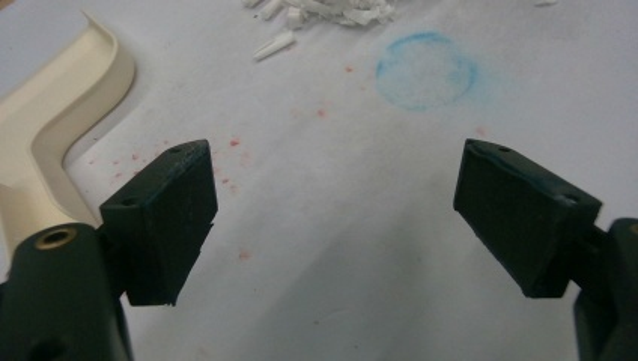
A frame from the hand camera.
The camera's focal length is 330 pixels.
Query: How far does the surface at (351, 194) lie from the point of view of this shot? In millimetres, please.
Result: 135mm
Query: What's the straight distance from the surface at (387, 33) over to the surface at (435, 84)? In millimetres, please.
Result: 43mm
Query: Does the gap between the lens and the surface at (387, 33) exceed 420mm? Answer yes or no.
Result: no
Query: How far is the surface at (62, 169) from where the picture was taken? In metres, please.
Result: 0.179m
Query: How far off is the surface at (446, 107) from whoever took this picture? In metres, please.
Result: 0.143m
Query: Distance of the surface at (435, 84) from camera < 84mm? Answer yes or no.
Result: no
